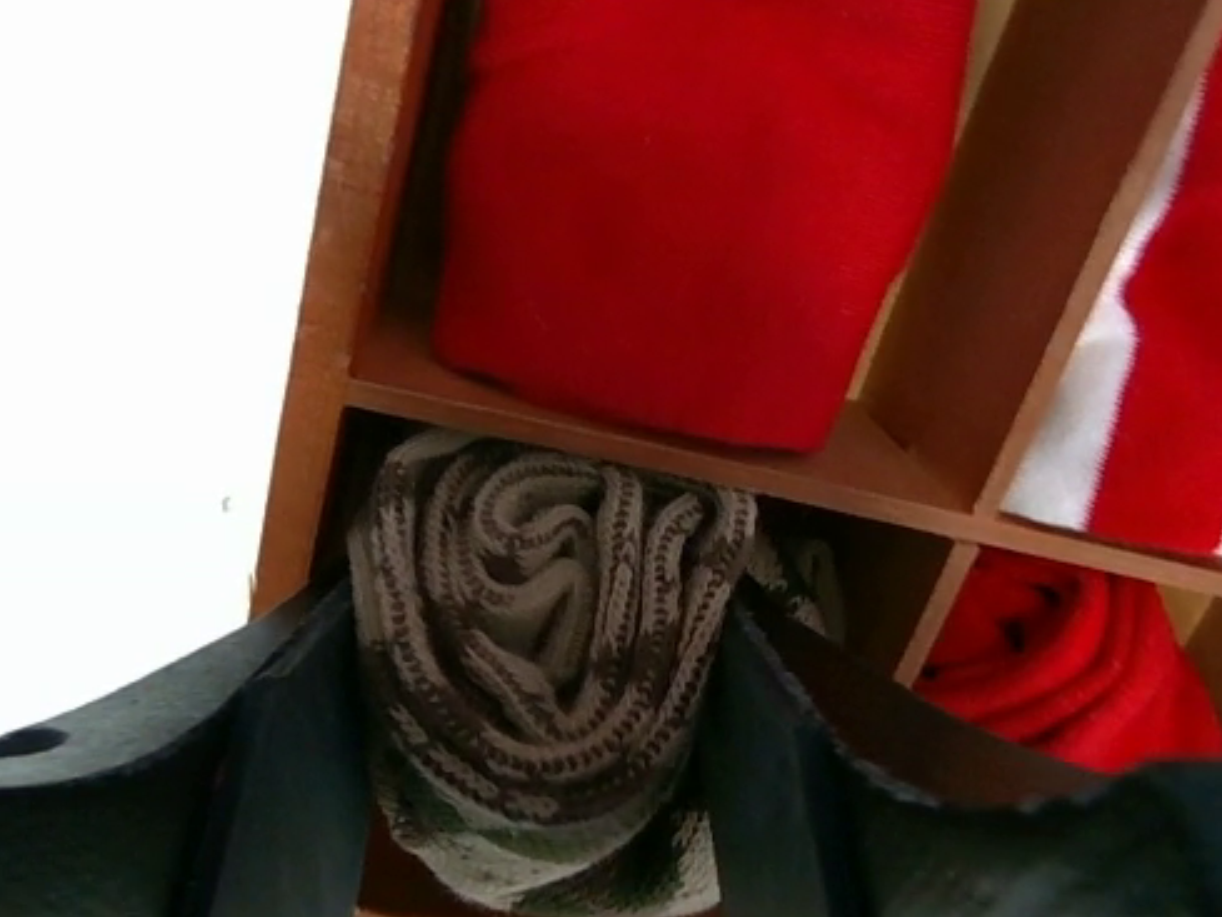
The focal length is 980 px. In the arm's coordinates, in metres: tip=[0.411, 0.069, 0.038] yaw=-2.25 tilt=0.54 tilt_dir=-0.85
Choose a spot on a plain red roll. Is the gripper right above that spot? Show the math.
Plain red roll: at (1053, 655)
Going straight down, the gripper lands at: (542, 564)
Error right in the picture: about 0.069 m
Error up in the picture: about -0.005 m
Picture right, in the arm's axes = (cos(yaw), sin(yaw)) = (cos(-2.25), sin(-2.25)) = (-0.628, -0.778)
Picture up, in the arm's axes = (-sin(yaw), cos(yaw)) = (0.778, -0.628)
Move = error right * picture right + error up * picture up = 0.069 * (-0.628, -0.778) + (-0.005) * (0.778, -0.628) = (-0.047, -0.051) m
New position = tip + move = (0.411, 0.069) + (-0.047, -0.051) = (0.364, 0.018) m
Length of the move = sqrt((-0.047)^2 + (-0.051)^2) = 0.069 m
Lined up (within 0.02 m)? 0.069 >= 0.02, so no
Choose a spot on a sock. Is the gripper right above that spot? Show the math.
Sock: at (703, 143)
Going straight down, the gripper lands at: (542, 564)
Error right in the picture: about 0.019 m
Error up in the picture: about 0.063 m
Picture right, in the arm's axes = (cos(yaw), sin(yaw)) = (cos(-2.25), sin(-2.25)) = (-0.628, -0.778)
Picture up, in the arm's axes = (-sin(yaw), cos(yaw)) = (0.778, -0.628)
Move = error right * picture right + error up * picture up = 0.019 * (-0.628, -0.778) + 0.063 * (0.778, -0.628) = (0.037, -0.054) m
New position = tip + move = (0.411, 0.069) + (0.037, -0.054) = (0.448, 0.015) m
Length of the move = sqrt(0.037^2 + (-0.054)^2) = 0.065 m
Lined up (within 0.02 m)? 0.065 >= 0.02, so no
